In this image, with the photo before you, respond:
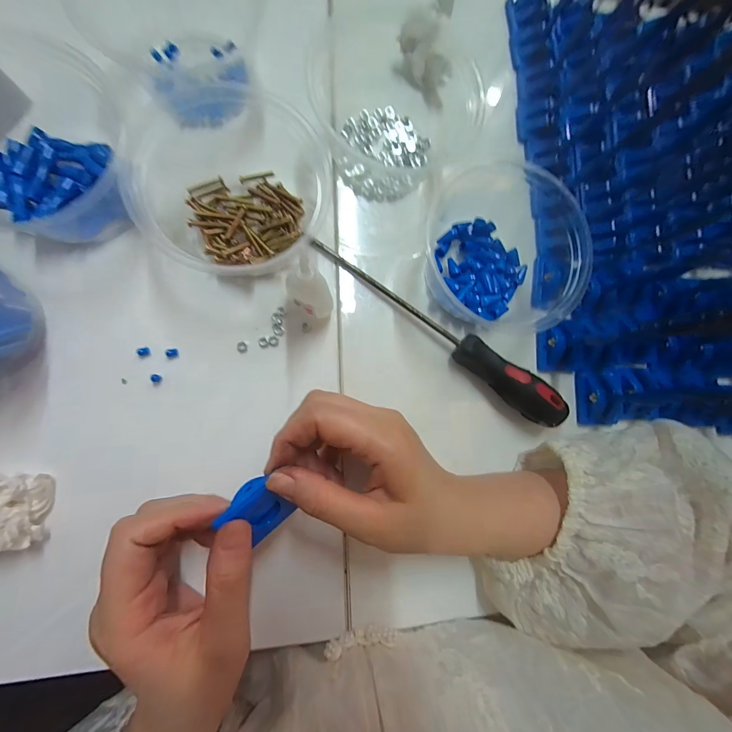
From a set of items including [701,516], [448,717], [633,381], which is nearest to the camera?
[448,717]

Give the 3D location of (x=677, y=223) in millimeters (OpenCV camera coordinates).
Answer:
(278, -127, 299)

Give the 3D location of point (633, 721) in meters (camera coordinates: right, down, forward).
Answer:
(0.132, 0.175, 0.165)

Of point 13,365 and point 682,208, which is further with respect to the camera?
point 682,208

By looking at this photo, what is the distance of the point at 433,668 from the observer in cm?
20.4

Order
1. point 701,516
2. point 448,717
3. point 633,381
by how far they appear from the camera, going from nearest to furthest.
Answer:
point 448,717 → point 701,516 → point 633,381

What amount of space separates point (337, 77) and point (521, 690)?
1.449 feet

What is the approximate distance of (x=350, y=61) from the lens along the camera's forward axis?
0.274 meters

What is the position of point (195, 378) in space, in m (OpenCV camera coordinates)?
(-0.124, 0.009, 0.242)

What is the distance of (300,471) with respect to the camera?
0.585 ft

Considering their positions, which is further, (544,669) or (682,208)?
(682,208)

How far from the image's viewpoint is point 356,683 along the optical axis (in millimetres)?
199

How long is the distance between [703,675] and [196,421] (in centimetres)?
34.7

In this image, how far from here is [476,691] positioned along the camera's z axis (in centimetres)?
19.5

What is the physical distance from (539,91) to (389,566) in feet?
1.365

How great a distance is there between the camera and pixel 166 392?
23.9 cm

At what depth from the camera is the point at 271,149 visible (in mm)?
261

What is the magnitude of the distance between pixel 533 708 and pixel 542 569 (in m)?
0.068

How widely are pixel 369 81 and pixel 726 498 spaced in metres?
0.384

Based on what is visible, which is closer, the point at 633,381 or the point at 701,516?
the point at 701,516

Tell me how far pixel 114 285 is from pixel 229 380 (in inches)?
4.08

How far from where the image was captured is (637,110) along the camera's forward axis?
1.005ft

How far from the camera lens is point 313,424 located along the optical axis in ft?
0.587
